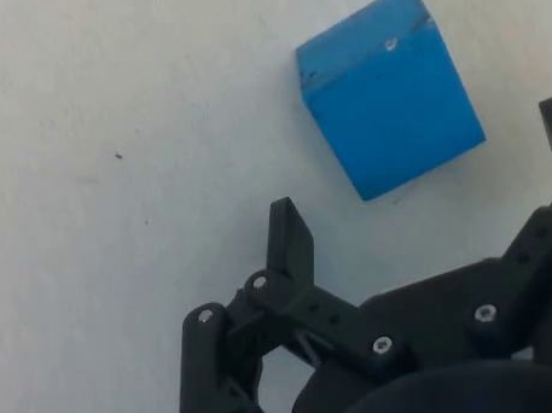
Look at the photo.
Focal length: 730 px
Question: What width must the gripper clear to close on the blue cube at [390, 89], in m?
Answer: 0.049 m

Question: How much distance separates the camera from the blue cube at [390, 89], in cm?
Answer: 24.8 cm

